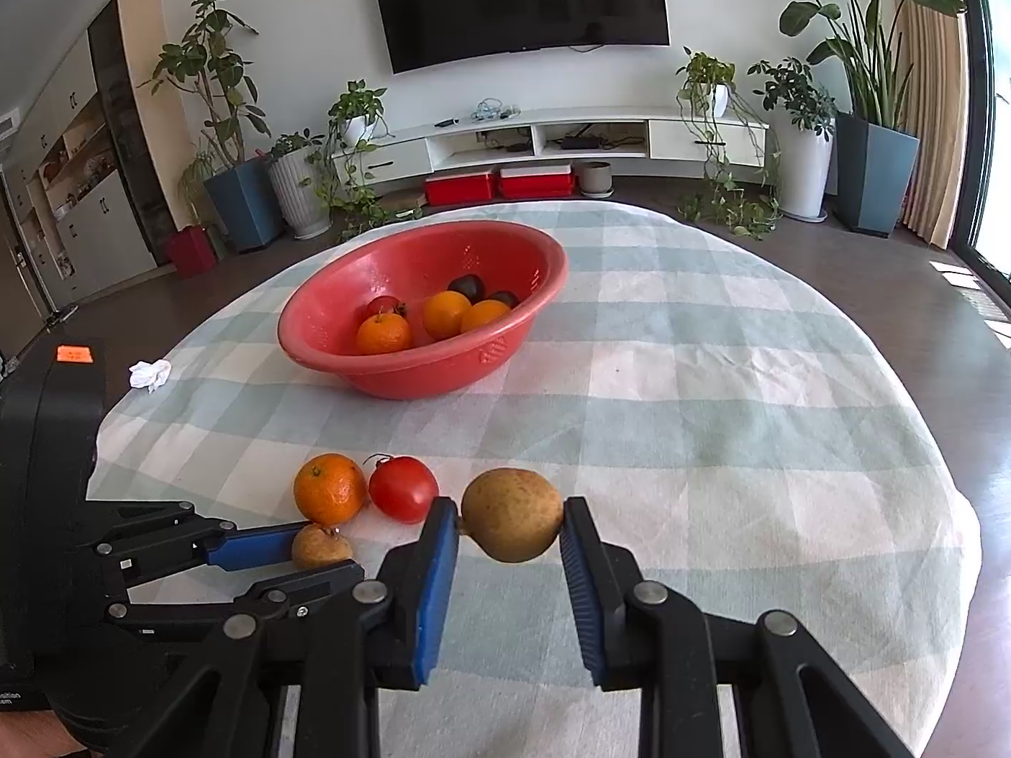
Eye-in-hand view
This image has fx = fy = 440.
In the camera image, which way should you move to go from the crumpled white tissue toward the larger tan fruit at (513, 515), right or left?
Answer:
Right.
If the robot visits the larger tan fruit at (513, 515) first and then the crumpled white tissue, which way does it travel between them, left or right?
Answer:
Left.
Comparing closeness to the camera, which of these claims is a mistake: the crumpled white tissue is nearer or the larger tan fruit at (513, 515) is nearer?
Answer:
The crumpled white tissue is nearer.
